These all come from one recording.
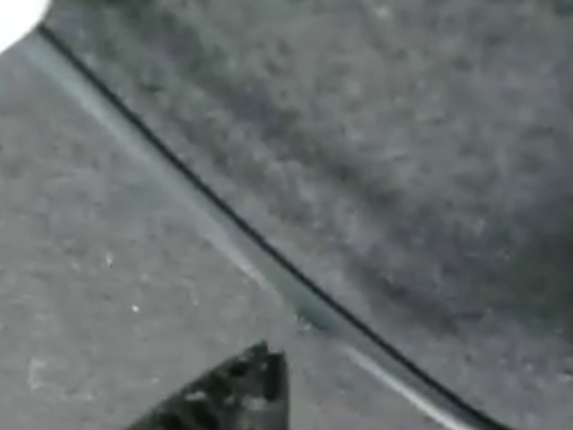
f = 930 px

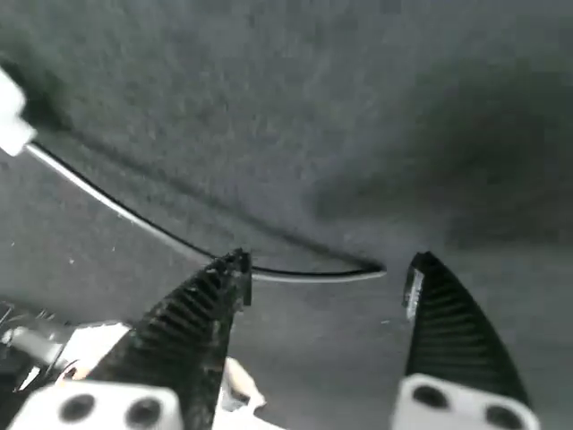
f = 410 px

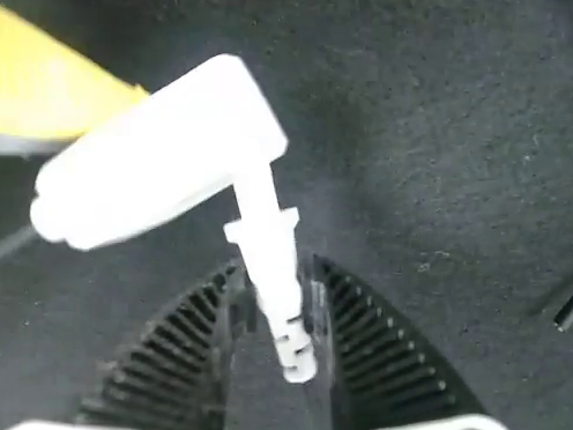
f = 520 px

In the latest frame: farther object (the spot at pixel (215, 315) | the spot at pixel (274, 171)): The spot at pixel (274, 171).
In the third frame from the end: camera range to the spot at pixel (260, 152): 11.3 cm.
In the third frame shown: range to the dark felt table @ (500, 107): 15.3 cm.
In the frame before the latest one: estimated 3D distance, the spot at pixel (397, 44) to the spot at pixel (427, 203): 4.9 cm.
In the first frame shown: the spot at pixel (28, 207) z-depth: 13.9 cm.
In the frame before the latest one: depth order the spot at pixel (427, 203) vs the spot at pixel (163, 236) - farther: The spot at pixel (163, 236).
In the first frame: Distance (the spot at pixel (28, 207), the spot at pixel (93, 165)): 1.9 cm.
